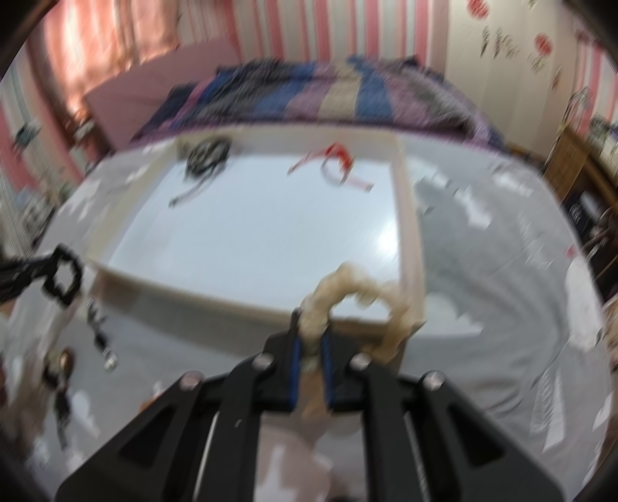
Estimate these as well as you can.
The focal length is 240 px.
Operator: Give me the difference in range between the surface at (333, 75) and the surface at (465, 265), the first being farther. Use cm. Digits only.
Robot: 104.5
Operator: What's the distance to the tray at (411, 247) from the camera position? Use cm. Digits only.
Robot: 17.4
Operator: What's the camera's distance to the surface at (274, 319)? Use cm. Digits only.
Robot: 15.5
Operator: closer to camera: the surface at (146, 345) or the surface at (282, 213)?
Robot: surface at (146, 345)
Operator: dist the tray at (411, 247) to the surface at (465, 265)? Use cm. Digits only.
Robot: 6.3
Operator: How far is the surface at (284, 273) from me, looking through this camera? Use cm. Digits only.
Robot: 19.2
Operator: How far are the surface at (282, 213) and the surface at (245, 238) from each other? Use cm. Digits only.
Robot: 4.4
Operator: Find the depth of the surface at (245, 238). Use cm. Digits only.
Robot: 21.5
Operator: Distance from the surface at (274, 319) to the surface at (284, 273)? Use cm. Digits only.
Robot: 4.7
